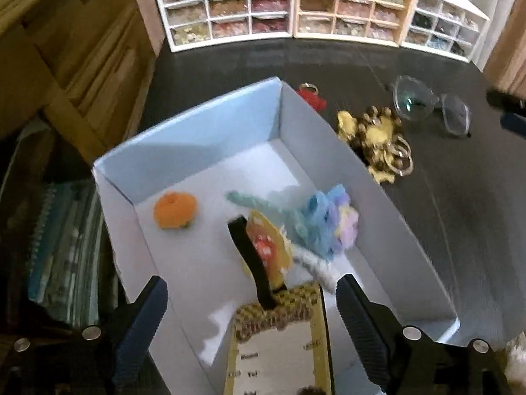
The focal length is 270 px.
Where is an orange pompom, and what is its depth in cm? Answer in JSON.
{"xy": [175, 210], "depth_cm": 19.8}
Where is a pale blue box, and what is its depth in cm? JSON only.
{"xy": [207, 134], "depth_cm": 19.9}
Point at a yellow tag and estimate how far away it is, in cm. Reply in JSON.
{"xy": [281, 373], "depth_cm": 12.7}
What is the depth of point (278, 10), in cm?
28.8
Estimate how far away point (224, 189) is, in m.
0.225
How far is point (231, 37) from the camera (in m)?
0.323
